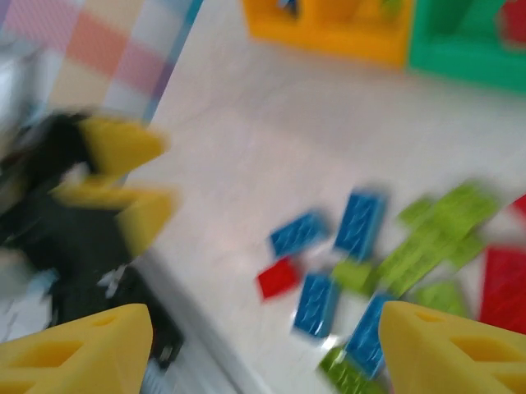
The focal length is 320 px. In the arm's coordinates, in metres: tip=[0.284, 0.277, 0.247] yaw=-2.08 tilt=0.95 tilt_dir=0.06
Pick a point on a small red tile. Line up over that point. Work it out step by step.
Small red tile: at (280, 278)
Spot straight below the gripper: (430, 302)
Offset right in the picture ≈ -0.141 m
Offset up in the picture ≈ 0.025 m
Picture right, in the arm's axes = (cos(yaw), sin(yaw)) = (cos(-2.08), sin(-2.08)) = (-0.487, -0.873)
Picture up, in the arm's axes = (-sin(yaw), cos(yaw)) = (0.873, -0.487)
Move = offset right × picture right + offset up × picture up = -0.141 × (-0.487, -0.873) + 0.025 × (0.873, -0.487) = (0.090, 0.111) m
New position = tip + move = (0.284, 0.277) + (0.090, 0.111) = (0.374, 0.388) m
Distance to move = √(0.090² + 0.111²) = 0.143 m
Lined up to begin with (within 0.02 m)? 0.143 ≥ 0.02, so no
